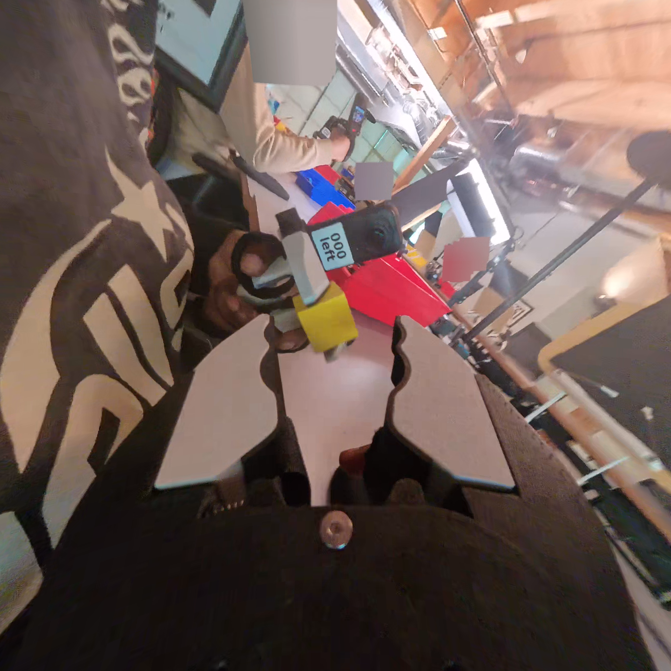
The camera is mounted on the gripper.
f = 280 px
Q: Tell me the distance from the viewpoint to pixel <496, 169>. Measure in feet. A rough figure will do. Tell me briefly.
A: Around 16 ft.
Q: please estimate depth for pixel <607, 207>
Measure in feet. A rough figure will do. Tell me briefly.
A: Estimated at 12 ft.
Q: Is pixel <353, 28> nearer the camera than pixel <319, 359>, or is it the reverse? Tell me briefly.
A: Looks like pixel <319, 359>.
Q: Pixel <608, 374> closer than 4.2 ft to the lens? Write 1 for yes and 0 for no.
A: 1
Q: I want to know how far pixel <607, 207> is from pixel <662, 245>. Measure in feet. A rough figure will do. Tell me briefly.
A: Close to 3 ft.
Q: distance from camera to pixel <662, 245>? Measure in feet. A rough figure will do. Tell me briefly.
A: It's 12 ft away.
